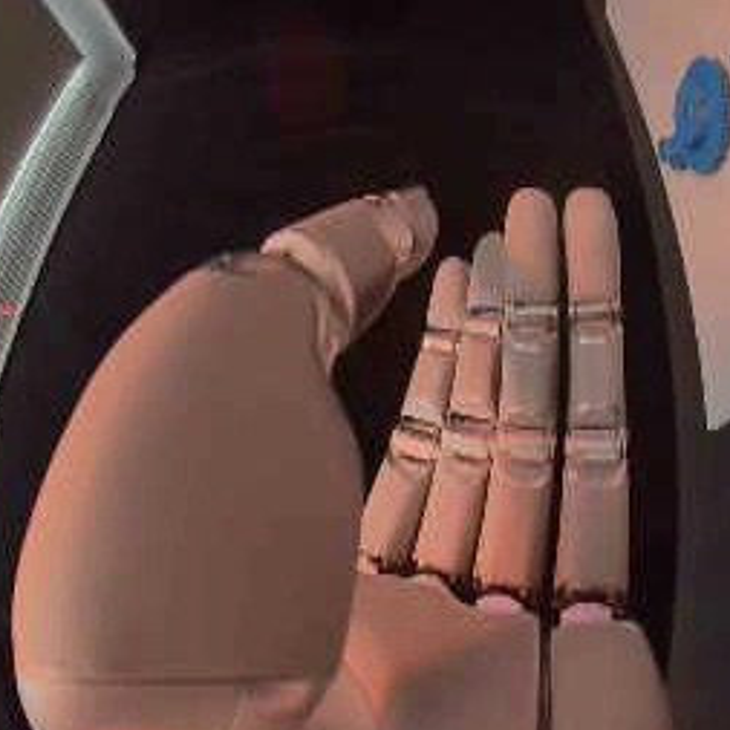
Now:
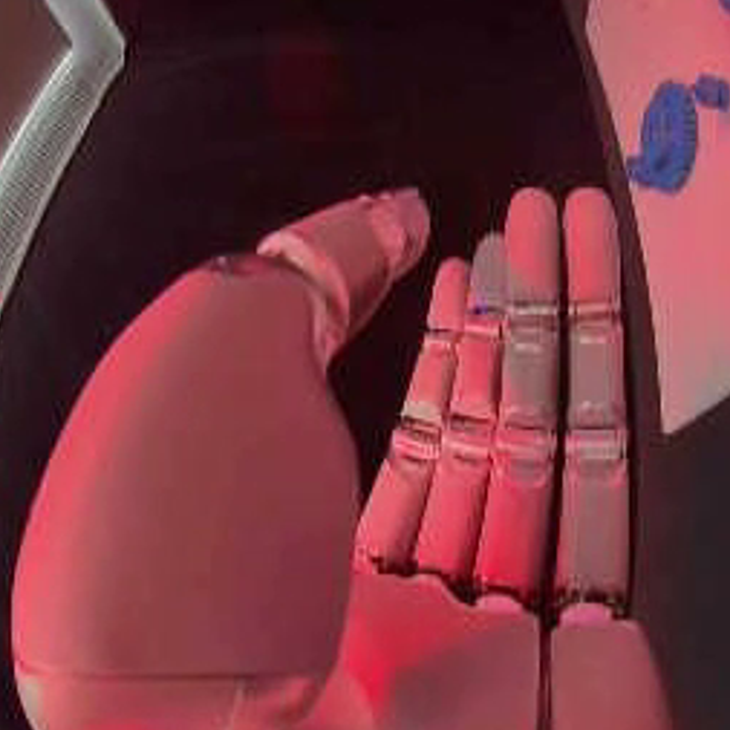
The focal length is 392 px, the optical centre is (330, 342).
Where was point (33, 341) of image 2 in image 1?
[49, 353]
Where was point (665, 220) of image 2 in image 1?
[701, 204]
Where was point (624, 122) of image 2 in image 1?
[653, 104]
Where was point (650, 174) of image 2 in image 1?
[684, 156]
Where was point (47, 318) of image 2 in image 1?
[63, 330]
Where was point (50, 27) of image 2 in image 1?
[61, 42]
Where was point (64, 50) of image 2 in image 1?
[76, 64]
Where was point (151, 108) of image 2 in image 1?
[163, 117]
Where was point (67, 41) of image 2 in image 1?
[79, 55]
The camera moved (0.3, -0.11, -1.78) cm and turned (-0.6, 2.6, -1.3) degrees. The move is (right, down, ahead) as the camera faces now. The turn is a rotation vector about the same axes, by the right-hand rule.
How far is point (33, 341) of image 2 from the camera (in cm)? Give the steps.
Match in image 1: (49, 353)
Lens distortion: too large to triangulate
Depth by eye ≈ 111.5 cm
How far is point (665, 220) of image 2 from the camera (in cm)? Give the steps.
Match in image 1: (701, 204)
Lens distortion: too large to triangulate
Depth by eye ≈ 21.0 cm
